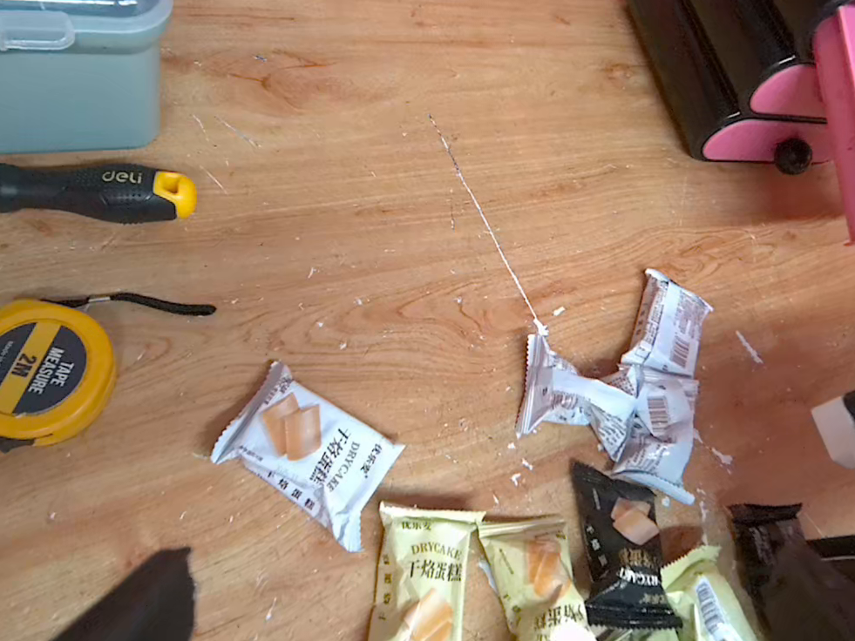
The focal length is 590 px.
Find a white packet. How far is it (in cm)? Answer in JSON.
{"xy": [329, 468], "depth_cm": 28.8}
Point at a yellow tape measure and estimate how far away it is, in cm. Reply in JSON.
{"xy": [26, 393], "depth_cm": 26.0}
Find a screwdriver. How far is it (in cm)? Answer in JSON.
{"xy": [119, 192], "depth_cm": 31.4}
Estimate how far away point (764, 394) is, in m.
0.43
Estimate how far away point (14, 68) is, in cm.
26.3
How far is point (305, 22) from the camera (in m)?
0.45
